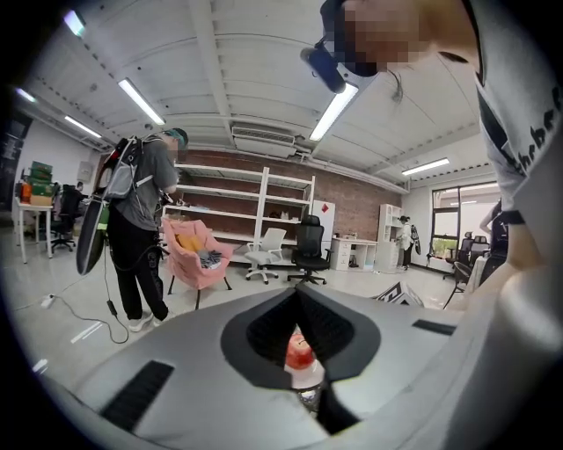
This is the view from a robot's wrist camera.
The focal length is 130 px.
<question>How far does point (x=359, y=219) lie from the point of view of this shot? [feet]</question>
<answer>Close to 11.2 feet.</answer>
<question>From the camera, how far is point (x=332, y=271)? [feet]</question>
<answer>Close to 8.7 feet.</answer>
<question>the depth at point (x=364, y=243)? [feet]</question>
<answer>The depth is 9.5 feet.</answer>
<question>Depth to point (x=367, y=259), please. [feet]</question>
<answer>Estimated at 10.0 feet.</answer>
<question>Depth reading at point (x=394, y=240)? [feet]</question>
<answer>10.9 feet.</answer>
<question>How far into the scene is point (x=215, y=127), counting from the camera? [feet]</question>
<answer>7.2 feet, roughly.</answer>
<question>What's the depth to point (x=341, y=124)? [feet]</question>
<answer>That's 6.2 feet.</answer>
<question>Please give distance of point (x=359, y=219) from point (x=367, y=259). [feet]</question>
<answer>About 3.7 feet apart.</answer>
